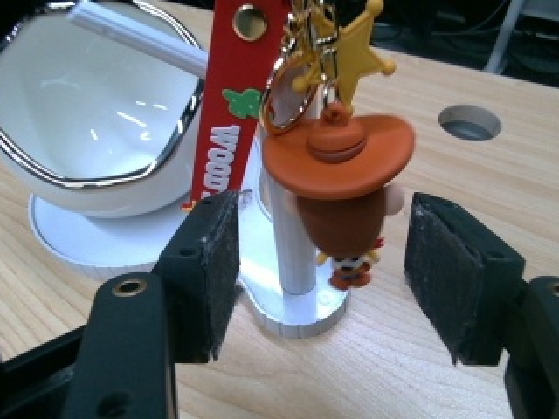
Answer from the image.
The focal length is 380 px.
the white stand at (294, 262) camera depth ... 18.4 centimetres
